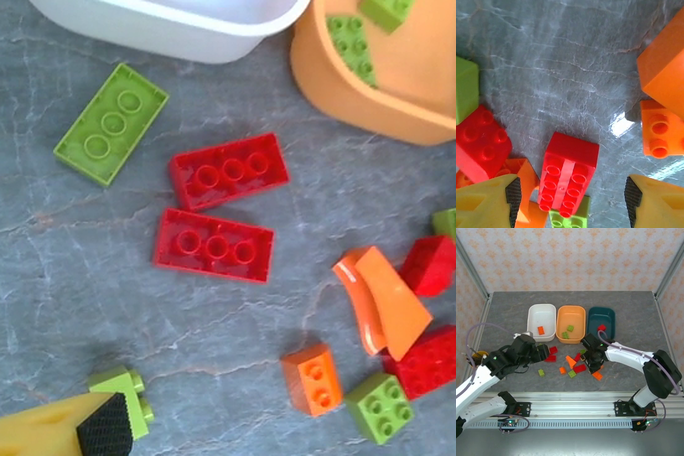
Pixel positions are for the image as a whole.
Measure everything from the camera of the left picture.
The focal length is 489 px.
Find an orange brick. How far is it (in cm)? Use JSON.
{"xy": [312, 379], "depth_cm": 27.5}
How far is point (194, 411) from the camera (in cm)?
27.6
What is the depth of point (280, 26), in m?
0.255
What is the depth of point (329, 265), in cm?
32.3
